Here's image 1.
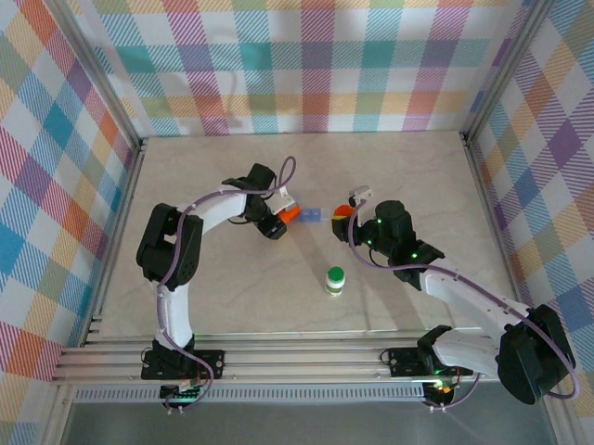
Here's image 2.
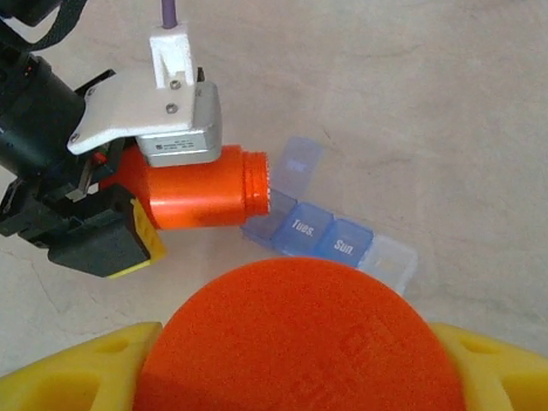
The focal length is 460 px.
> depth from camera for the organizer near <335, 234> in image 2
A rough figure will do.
30 cm
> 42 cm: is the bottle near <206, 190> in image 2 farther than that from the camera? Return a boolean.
false
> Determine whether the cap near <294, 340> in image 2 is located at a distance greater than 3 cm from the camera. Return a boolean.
true
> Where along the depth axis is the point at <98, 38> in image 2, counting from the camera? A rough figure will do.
54 cm
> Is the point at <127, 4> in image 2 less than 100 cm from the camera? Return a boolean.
true
